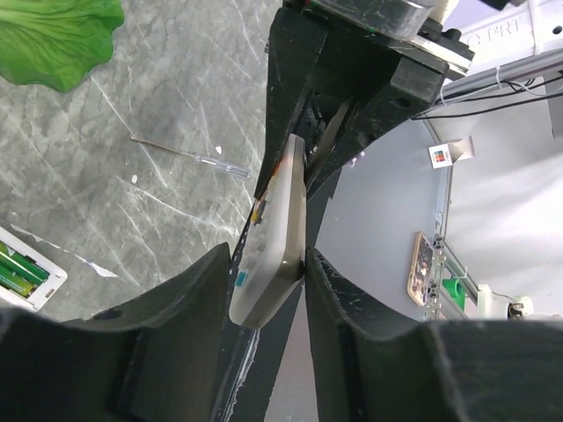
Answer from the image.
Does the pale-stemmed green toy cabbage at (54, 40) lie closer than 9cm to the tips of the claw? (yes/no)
No
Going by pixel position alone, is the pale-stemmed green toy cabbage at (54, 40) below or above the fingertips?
Above
